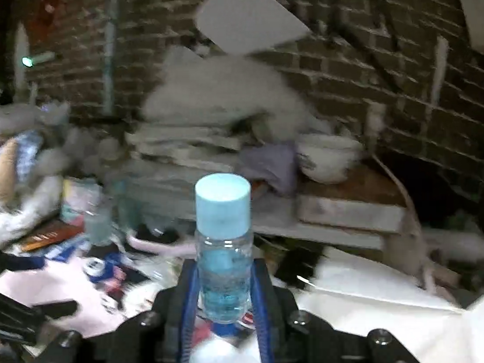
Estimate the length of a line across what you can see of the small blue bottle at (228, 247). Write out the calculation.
Physical size ≈ 2.2 cm
Edge pixels: (197, 249), (251, 247)
Size in the image = √((251 − 197)² + (249 − 247)²) = 54 px
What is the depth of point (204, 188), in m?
0.097
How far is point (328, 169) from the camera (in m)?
0.393
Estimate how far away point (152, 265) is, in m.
0.430
